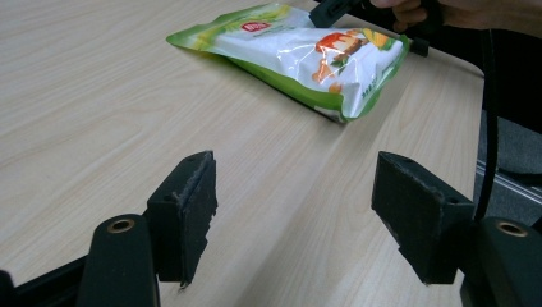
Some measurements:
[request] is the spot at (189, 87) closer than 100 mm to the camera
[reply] No
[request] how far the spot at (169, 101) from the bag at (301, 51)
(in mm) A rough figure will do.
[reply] 118 mm
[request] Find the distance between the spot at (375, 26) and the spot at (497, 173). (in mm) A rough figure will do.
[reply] 1165 mm
